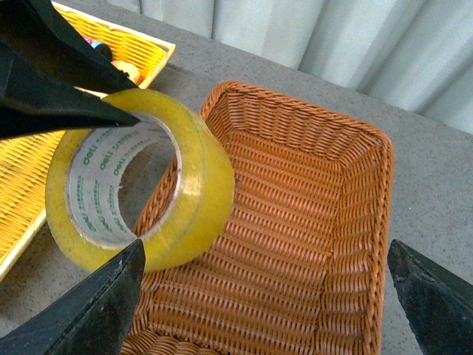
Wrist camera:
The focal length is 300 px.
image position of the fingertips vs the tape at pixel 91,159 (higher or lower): Lower
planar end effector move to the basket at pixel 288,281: Right: 4.7 centimetres and down: 18.4 centimetres
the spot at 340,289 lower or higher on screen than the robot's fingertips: Lower
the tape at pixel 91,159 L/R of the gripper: Left
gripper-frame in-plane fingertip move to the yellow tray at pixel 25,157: Left: 26.8 centimetres and down: 8.4 centimetres
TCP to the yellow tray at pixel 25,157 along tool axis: 24.8 centimetres
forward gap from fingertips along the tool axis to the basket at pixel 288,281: 14.6 centimetres
